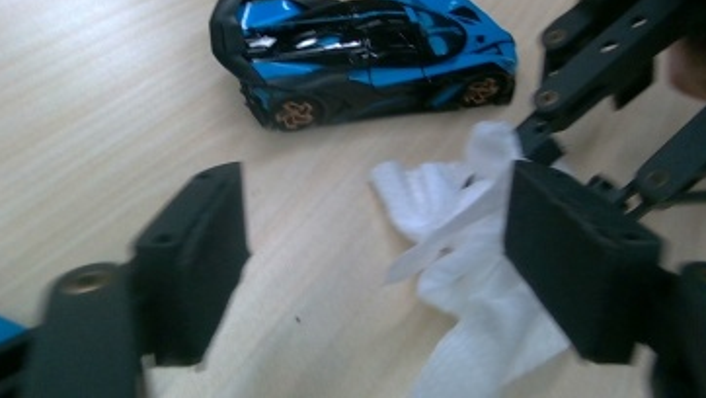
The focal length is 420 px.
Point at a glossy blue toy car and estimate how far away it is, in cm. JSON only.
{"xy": [334, 61], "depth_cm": 18.3}
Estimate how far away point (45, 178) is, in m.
0.169
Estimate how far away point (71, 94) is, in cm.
19.5
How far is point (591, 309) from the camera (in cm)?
6.4
